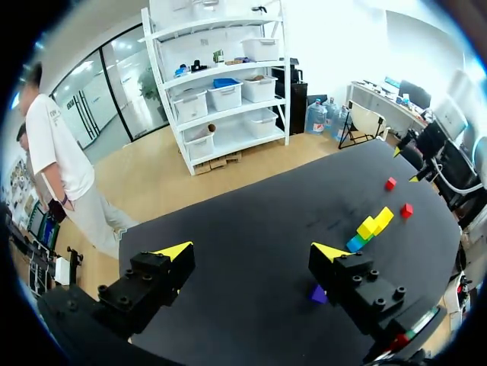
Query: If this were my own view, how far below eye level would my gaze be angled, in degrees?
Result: around 46°
